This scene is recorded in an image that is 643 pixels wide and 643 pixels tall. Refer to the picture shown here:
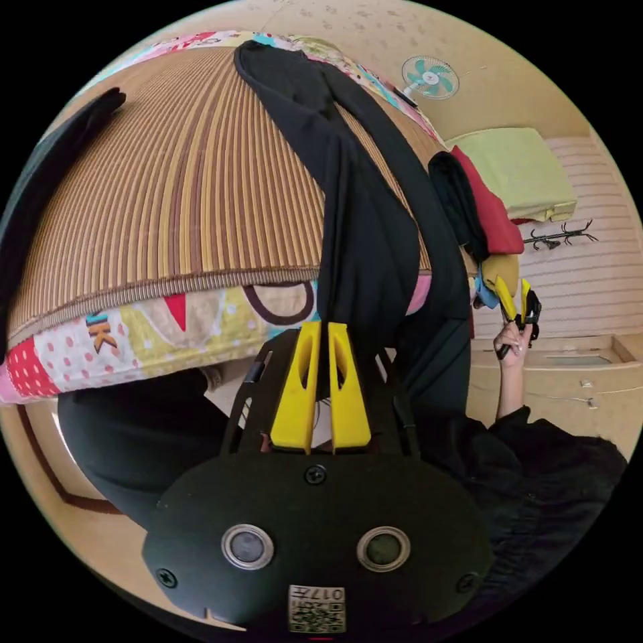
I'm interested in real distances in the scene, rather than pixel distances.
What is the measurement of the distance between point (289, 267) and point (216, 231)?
7.0 centimetres

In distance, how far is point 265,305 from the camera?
159mm

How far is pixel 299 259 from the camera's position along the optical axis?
0.164m

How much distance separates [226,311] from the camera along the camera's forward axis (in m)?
0.143

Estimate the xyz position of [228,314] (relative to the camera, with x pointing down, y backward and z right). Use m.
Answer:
(-0.011, -0.144, -0.080)

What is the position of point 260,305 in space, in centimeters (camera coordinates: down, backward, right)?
(-2.0, -15.7, -5.6)

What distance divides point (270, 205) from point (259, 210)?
1.4 cm

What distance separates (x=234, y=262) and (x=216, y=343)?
6.8 centimetres

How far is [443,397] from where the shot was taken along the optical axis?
385 mm

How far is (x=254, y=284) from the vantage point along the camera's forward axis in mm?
151

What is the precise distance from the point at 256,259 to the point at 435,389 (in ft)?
1.510

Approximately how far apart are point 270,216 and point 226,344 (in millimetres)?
120

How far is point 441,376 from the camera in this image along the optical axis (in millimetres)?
402

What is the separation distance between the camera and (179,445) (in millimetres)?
141

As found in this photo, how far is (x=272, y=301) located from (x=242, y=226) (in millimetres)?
71

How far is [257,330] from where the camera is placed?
159 millimetres

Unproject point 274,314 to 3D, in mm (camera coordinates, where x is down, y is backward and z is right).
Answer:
(-12, -165, -45)

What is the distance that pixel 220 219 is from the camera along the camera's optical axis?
125 millimetres
